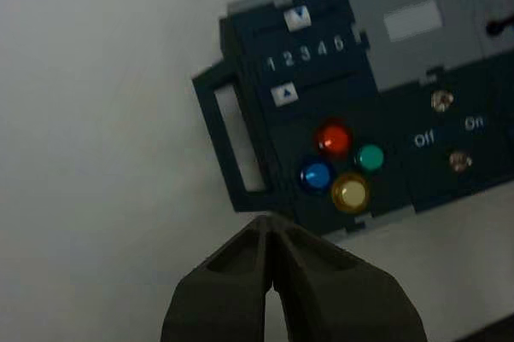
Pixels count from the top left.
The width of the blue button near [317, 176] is 25 millimetres.
